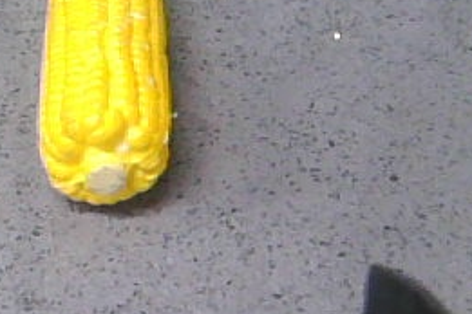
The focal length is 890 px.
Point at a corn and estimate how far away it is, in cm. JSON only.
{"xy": [105, 91], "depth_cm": 29.9}
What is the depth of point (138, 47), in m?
0.316
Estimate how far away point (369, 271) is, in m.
0.310
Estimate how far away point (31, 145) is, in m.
0.347
